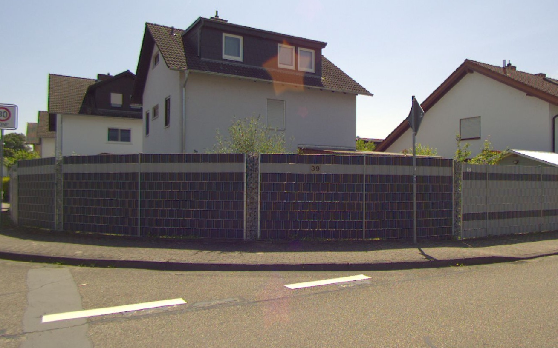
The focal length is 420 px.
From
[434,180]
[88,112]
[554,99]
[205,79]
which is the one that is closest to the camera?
[434,180]

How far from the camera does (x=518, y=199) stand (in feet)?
37.9

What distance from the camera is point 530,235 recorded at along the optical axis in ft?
35.0

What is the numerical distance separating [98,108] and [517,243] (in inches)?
1272

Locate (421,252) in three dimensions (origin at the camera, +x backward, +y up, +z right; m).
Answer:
(-7.84, -1.43, 2.70)

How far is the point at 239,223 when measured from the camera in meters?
9.31

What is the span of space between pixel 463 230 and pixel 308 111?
1106 cm

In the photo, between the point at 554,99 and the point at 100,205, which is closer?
the point at 100,205

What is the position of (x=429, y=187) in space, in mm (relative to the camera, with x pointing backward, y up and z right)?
(-9926, -309, 3605)

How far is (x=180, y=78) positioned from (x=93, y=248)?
1039 centimetres

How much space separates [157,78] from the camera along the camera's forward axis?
2011cm

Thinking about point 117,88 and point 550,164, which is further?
point 117,88

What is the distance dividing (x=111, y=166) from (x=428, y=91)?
22.0m

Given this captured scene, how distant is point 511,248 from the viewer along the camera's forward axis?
893cm

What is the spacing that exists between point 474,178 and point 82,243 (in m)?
9.30

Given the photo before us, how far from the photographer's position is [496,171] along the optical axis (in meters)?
11.1

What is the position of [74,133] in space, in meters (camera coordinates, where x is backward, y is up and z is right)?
(-33.53, 3.01, -15.94)

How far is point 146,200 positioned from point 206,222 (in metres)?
1.48

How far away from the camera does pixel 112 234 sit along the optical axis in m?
9.78

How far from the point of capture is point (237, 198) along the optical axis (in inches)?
362

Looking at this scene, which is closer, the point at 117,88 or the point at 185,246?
the point at 185,246

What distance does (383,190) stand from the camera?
9581 mm

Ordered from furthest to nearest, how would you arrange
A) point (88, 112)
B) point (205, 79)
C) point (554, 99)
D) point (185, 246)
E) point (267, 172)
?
point (88, 112), point (554, 99), point (205, 79), point (267, 172), point (185, 246)
